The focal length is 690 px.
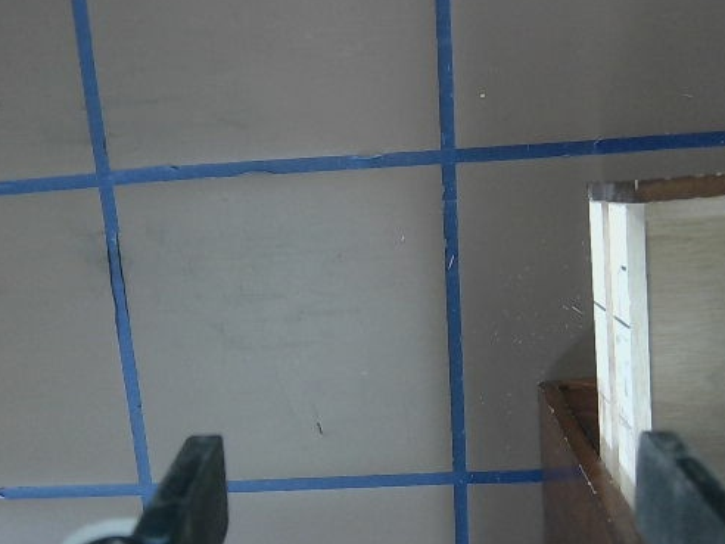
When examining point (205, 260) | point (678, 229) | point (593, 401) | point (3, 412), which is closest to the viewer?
point (678, 229)

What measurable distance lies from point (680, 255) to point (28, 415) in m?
0.466

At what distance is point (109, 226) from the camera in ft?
1.620

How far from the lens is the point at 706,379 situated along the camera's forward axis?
35.8cm

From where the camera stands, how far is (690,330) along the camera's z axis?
1.168ft

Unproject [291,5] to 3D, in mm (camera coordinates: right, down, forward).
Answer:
(-47, -176, 456)

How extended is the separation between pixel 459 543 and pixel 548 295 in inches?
8.01

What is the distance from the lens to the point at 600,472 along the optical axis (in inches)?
14.37

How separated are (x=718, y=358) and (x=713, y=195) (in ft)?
0.418

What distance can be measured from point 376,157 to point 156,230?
0.164 meters

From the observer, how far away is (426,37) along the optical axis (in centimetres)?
45.4

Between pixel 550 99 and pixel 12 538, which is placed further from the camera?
pixel 12 538

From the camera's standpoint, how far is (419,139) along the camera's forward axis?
0.467 m

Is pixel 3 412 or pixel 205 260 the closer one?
pixel 205 260

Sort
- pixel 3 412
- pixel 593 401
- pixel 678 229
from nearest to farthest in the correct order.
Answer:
pixel 678 229, pixel 593 401, pixel 3 412

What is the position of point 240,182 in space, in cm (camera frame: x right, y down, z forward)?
(-8.4, -6.2, 48.1)

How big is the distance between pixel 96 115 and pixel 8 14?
87 millimetres

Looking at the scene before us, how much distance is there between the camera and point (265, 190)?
1.579 feet

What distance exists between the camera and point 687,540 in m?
0.116

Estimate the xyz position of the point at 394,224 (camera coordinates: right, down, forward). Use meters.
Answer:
(0.022, -0.033, 0.480)

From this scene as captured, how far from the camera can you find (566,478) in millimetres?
418

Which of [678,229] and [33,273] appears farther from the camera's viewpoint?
[33,273]

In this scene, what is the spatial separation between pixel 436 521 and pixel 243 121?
32.6 cm
